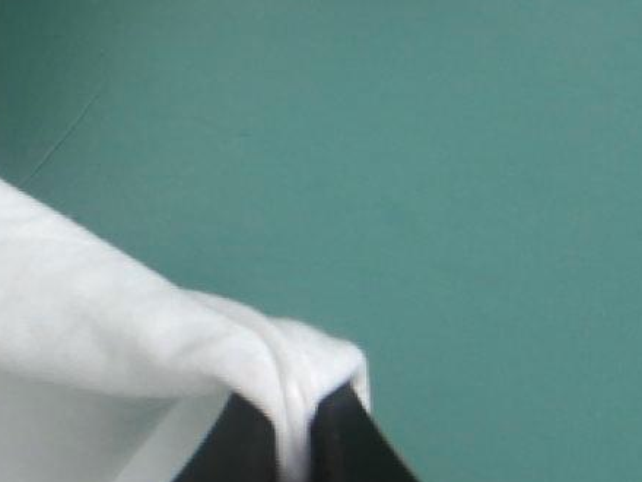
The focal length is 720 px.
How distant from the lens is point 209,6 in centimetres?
24.8

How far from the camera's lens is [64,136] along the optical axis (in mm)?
231

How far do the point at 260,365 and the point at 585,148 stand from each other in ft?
0.650

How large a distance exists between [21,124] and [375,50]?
12.4cm

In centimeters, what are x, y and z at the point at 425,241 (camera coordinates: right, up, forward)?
(3.6, 0.0, 25.4)

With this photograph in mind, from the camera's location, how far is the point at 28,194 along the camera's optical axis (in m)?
0.226

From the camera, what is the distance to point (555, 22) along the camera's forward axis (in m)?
0.277

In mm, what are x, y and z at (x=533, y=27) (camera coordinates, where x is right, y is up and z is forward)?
(79, 80, 275)

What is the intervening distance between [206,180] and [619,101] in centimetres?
15.8

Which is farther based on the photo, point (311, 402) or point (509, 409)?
point (509, 409)

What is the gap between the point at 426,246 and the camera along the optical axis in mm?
254

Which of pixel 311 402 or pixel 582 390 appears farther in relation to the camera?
pixel 582 390

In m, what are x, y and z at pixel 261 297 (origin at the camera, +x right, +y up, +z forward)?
(-0.020, -0.019, 0.239)

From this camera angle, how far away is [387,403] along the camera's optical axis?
0.798ft

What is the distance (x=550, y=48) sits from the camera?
0.275 meters

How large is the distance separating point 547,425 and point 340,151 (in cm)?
11.9

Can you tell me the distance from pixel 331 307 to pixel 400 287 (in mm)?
25

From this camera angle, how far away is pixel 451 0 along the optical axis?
26.9 centimetres

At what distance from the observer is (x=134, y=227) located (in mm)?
232

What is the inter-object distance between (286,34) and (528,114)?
0.094 m
